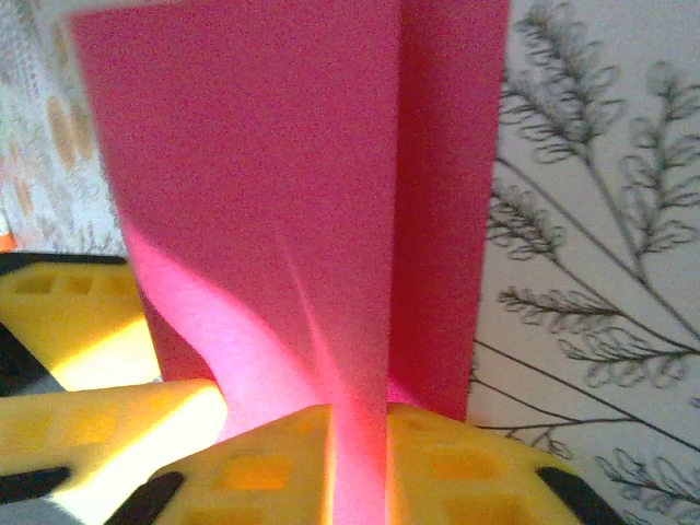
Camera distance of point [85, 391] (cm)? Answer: 10.0 centimeters
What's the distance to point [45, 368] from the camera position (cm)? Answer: 13.2 centimeters
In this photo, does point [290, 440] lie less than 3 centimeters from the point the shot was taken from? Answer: no
